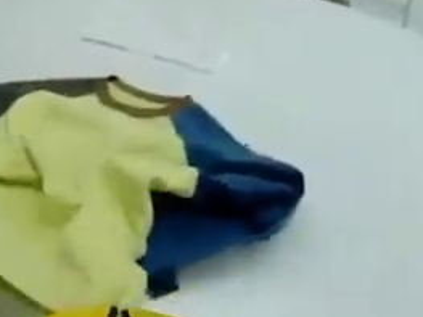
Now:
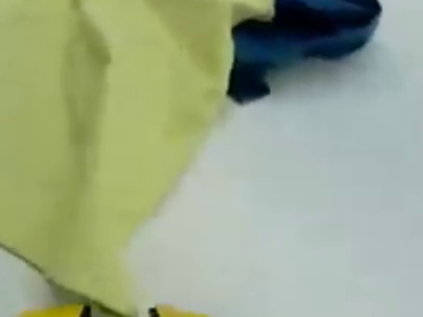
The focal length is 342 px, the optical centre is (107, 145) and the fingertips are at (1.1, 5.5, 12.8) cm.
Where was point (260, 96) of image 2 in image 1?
[169, 293]
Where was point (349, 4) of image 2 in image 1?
[272, 183]
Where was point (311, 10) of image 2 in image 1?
[232, 193]
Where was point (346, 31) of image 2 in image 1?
[265, 215]
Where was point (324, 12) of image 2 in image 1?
[245, 195]
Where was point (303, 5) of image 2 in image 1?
[224, 188]
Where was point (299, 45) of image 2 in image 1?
[218, 232]
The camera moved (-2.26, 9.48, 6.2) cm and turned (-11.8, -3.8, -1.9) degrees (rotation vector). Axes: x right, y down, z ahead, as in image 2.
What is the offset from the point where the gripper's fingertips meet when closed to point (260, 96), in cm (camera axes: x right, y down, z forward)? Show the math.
Match in image 1: (169, 293)
Lens distortion: too large to triangulate
Estimated depth ≈ 18.8 cm
Right of the camera ≈ 9.1 cm
Down from the camera ≈ -3.0 cm
Offset = (right, down, depth) − fingertips = (9.1, -3.0, 18.8) − (1.1, 5.5, 12.8) = (8.0, -8.5, 6.0) cm
Would the fingertips close on that exact spot? no
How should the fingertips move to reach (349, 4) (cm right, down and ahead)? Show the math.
Match in image 1: (272, 183)
Lens distortion: too large to triangulate
Estimated depth ≈ 19.6 cm
Right of the camera ≈ 18.5 cm
Down from the camera ≈ -10.9 cm
Offset = (right, down, depth) − fingertips = (18.5, -10.9, 19.6) − (1.1, 5.5, 12.8) = (17.4, -16.4, 6.8) cm
Would the fingertips close on that exact spot? no
